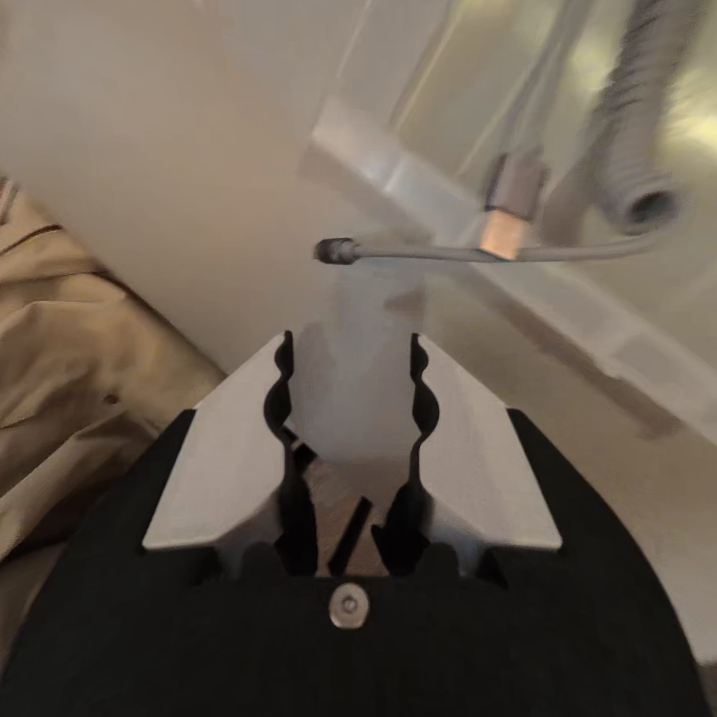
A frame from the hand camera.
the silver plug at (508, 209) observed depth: 11 cm.
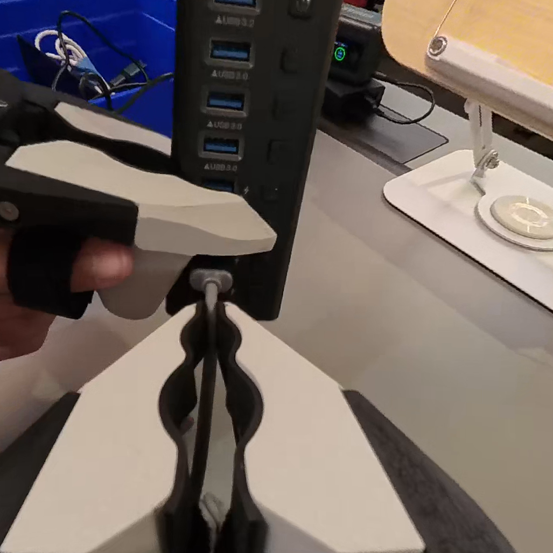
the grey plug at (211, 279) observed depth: 17 cm.
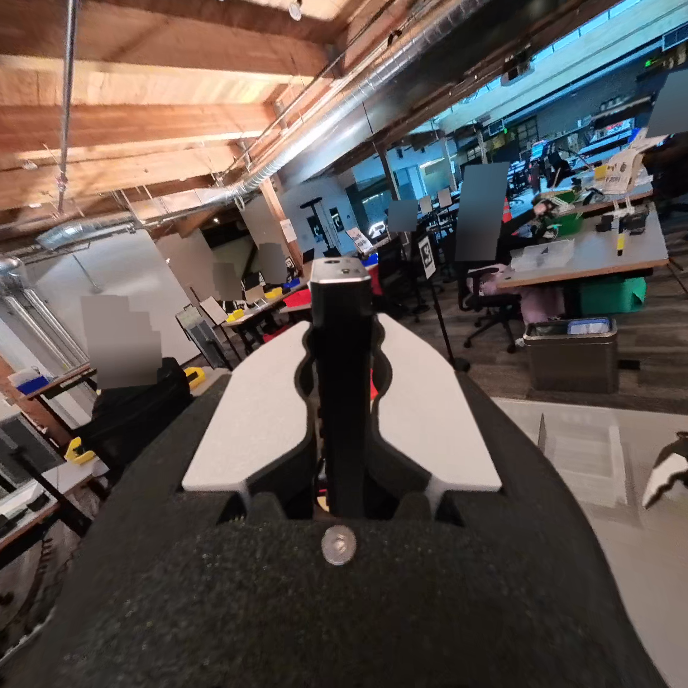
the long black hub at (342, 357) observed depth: 13 cm.
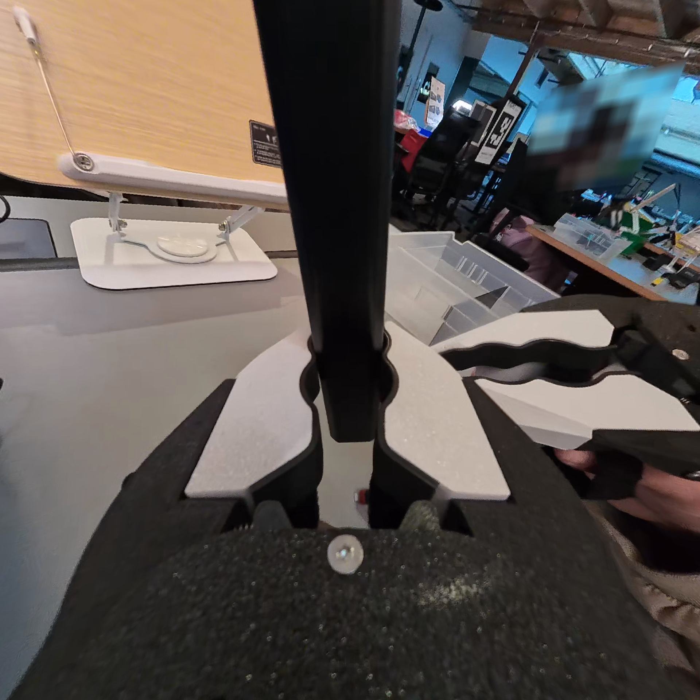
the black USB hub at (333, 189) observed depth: 6 cm.
